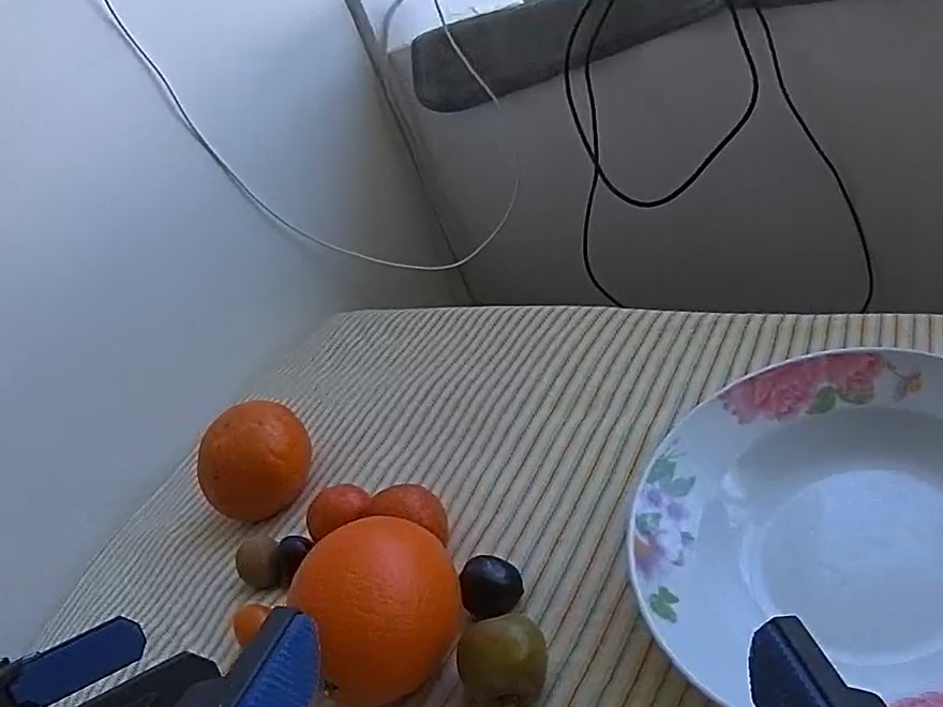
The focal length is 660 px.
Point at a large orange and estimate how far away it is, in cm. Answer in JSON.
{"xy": [377, 589], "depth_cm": 21.2}
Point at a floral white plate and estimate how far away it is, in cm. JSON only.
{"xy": [901, 501], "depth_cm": 22.4}
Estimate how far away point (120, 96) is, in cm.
36.1
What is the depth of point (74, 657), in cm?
19.0
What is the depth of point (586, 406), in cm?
33.8
